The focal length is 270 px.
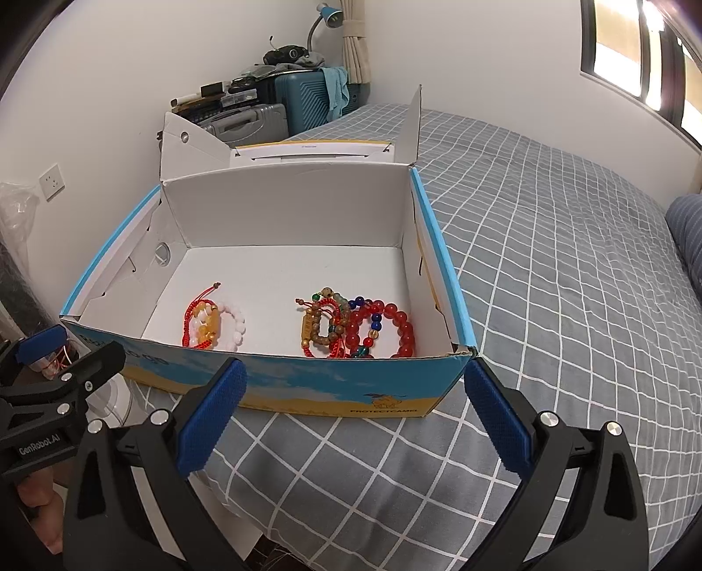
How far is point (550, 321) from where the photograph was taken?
0.886 ft

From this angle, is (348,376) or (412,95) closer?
(348,376)

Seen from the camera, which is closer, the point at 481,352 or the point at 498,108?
the point at 481,352

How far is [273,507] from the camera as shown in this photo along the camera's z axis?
15.3 centimetres

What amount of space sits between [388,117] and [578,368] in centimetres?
109.9

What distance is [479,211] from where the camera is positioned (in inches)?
18.46

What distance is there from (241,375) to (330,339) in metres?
0.154

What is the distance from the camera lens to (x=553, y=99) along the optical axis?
67.2 cm

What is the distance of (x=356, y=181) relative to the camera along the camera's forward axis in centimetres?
29.6

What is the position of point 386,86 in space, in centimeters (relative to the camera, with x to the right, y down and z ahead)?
(13.9, -97.8, 106.0)

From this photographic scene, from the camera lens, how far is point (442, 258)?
175mm

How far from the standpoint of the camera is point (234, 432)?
197 mm

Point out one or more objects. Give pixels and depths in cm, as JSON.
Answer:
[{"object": "bed", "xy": [549, 272], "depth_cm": 34.3}]

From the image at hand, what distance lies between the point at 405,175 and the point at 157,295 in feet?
1.157

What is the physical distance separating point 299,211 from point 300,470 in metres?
0.284

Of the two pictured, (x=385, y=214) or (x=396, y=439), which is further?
(x=385, y=214)

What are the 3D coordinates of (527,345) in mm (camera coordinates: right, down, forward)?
(184, 65, 248)

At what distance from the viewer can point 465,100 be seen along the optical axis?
2.987ft
